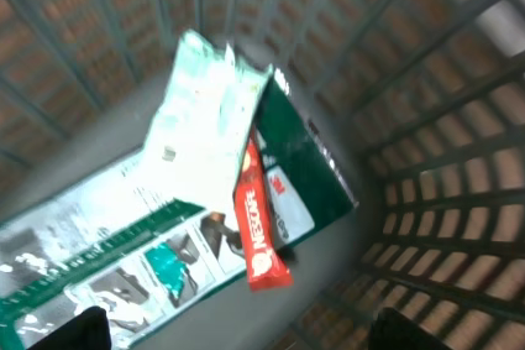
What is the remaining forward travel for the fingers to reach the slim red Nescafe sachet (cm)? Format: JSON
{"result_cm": 17.7}

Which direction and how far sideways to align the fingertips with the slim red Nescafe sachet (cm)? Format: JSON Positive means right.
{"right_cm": 2.4}

